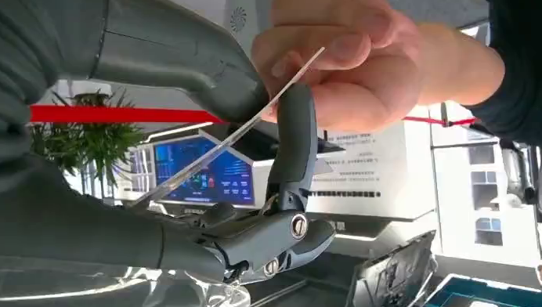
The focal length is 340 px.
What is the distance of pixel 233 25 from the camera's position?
1.226 meters

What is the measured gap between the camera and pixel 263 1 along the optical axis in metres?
1.168

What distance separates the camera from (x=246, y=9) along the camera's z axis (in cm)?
117.5

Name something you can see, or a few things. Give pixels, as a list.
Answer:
- thin pale card (242, 128)

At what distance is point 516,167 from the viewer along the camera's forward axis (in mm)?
1651
